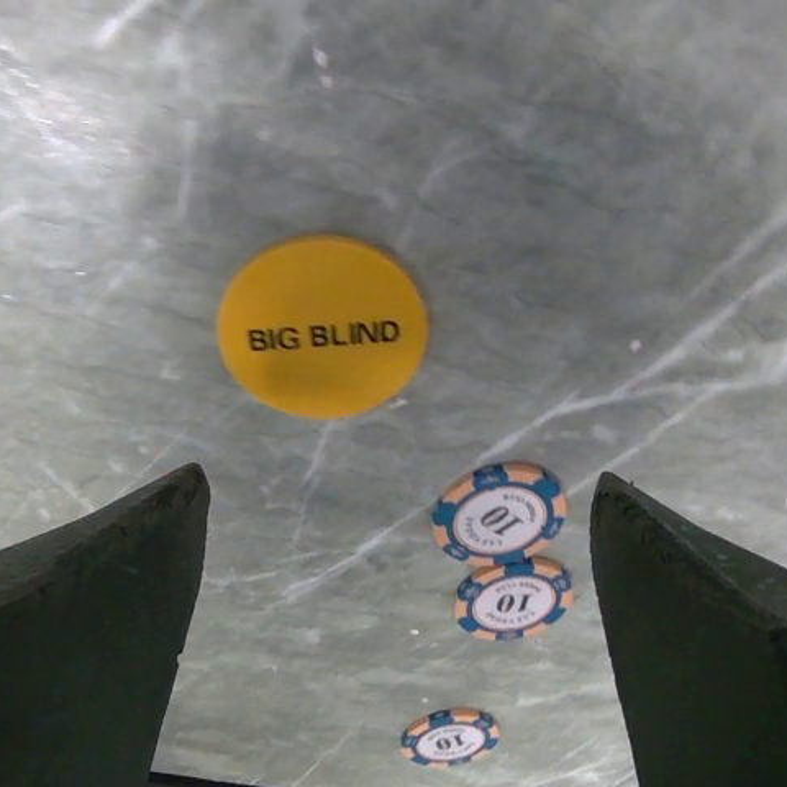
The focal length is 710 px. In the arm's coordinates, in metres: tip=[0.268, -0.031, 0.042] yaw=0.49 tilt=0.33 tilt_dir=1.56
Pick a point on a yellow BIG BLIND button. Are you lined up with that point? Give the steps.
Yellow BIG BLIND button: at (320, 312)
Going straight down, the gripper lands at: (382, 392)
Gap right in the picture: about -0.014 m
Gap up in the picture: about 0.023 m
Picture right, in the arm's axes = (cos(yaw), sin(yaw)) = (cos(0.49), sin(0.49)) = (0.882, 0.471)
Picture up, in the arm's axes = (-sin(yaw), cos(yaw)) = (-0.471, 0.882)
Move = gap right * picture right + gap up * picture up = -0.014 * (0.882, 0.471) + 0.023 * (-0.471, 0.882) = (-0.023, 0.014) m
Goal = tip + move = (0.268, -0.031) + (-0.023, 0.014) = (0.245, -0.017) m
Distance to move = sqrt((-0.023)^2 + 0.014^2) = 0.027 m
Lined up (within 0.02 m)? 0.027 >= 0.02, so no
